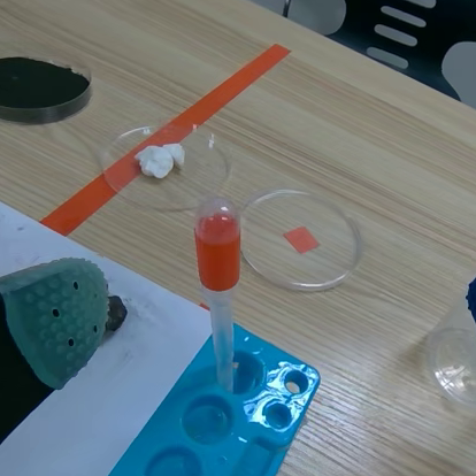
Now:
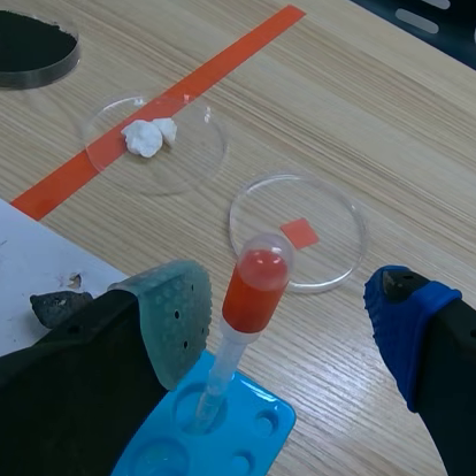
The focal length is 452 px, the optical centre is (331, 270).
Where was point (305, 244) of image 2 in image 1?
[307, 248]
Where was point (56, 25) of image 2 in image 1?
[69, 68]
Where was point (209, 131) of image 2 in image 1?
[213, 154]
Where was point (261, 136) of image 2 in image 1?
[260, 157]
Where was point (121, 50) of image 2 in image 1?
[128, 87]
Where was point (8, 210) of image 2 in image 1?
[38, 228]
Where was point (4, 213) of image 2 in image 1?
[34, 230]
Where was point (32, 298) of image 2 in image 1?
hidden
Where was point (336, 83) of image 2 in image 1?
[323, 109]
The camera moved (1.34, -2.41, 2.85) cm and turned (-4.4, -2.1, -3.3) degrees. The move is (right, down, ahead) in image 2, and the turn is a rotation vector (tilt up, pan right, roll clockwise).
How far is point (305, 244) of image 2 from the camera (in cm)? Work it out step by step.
Same point in image 1: (307, 248)
Lens distortion: small
With the camera's turn undone = (307, 248) rotated by (4.4, 2.1, 3.3) degrees = (326, 212)
Parallax in y = 212 - 244 = -32 px
Pixels from centre = 212 - 270 = -58 px
Depth = (focal length * move down - pixels from centre * move ahead) / parallax = (452 * (-2.41) - (-58) * 2.85) / (-32) = (-1089.32 - (-165.3)) / (-32) = -924.02 / (-32) = 28.9 cm
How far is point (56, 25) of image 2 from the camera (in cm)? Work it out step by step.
Same point in image 1: (69, 68)
Lens distortion: too large to triangulate
Estimated depth ~ 33.7 cm
